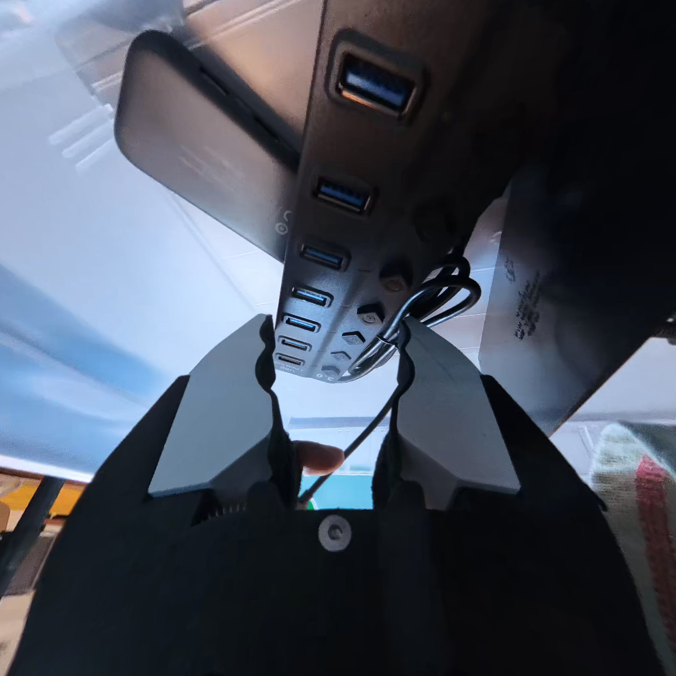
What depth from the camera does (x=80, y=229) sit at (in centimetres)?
13.6

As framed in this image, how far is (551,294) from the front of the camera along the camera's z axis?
81mm

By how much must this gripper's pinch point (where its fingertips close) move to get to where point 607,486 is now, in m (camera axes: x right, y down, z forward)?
(0.218, 0.129, 0.085)

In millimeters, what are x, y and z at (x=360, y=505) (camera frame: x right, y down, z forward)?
(27, 199, 338)

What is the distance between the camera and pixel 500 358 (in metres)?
0.133

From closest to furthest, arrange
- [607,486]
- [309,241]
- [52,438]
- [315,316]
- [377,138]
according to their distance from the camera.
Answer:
[377,138] → [309,241] → [315,316] → [607,486] → [52,438]

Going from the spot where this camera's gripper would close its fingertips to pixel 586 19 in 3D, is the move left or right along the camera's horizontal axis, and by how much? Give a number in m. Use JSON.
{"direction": "right", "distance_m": 0.046}

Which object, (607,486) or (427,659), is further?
(607,486)

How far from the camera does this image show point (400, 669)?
0.036m

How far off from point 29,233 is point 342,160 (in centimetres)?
17.1

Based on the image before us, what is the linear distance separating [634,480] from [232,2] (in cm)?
34.5

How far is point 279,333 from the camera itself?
0.435ft

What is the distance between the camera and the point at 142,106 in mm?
80

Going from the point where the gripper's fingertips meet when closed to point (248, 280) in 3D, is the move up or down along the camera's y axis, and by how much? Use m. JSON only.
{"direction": "up", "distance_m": 0.022}

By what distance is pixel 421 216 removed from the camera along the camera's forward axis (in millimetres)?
73

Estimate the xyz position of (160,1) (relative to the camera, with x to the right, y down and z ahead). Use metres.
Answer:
(-0.046, -0.088, 0.074)

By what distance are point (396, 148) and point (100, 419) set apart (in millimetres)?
414

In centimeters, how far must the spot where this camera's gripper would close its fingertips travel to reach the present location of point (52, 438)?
39.7

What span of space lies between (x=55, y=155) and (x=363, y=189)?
125mm

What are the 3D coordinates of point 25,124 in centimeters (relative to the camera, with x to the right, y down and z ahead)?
(-11.1, -7.6, 10.1)

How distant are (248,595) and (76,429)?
428 millimetres

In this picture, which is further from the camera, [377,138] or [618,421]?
[618,421]

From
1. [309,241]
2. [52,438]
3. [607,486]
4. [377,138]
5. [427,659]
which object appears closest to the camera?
[427,659]

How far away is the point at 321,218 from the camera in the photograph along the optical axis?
0.254 ft

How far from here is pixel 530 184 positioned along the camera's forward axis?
8.8cm

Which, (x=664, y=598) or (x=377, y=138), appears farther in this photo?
(x=664, y=598)

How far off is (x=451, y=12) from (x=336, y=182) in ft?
0.109
